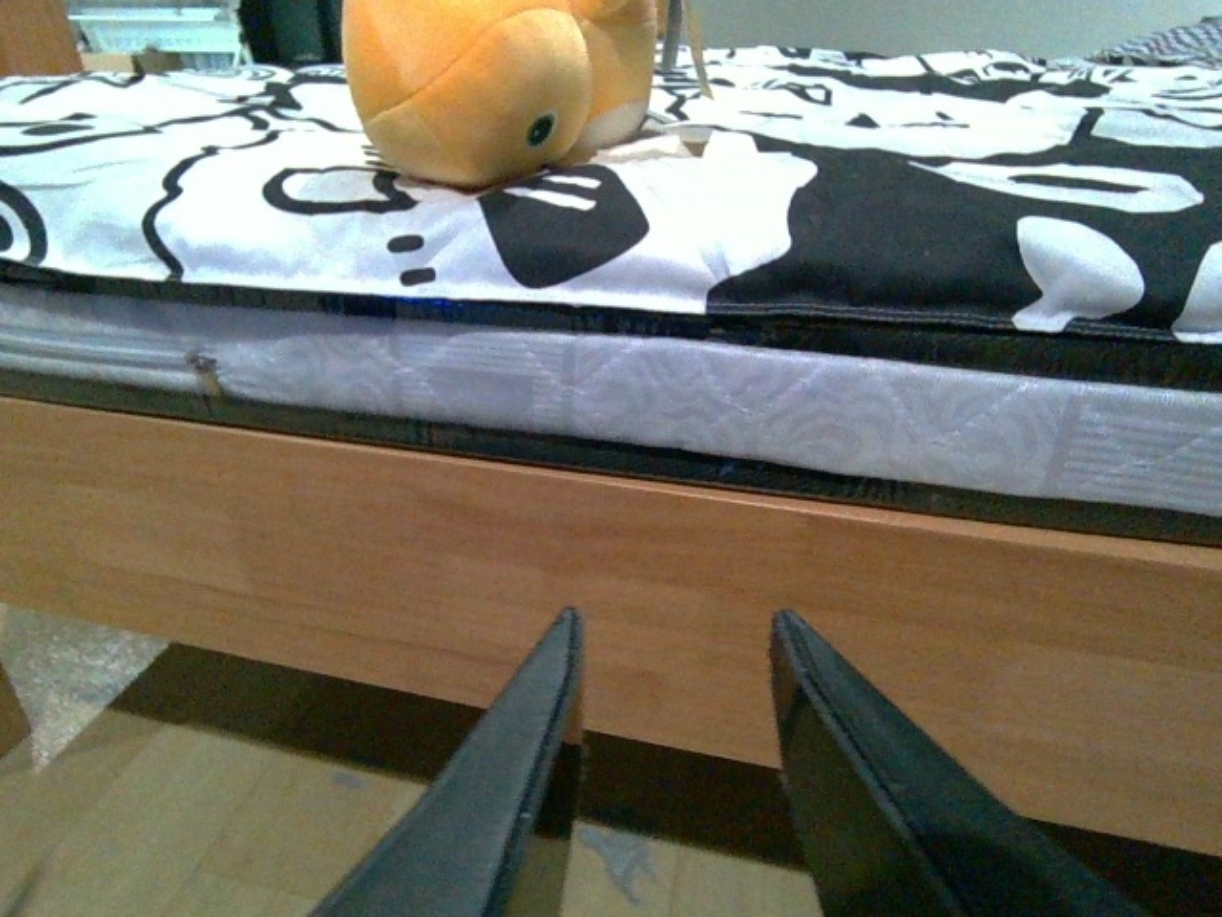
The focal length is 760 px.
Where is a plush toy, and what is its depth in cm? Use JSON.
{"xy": [478, 94], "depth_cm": 32.2}
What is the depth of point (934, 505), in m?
0.316
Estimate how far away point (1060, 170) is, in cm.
35.2
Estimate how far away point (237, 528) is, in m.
0.411
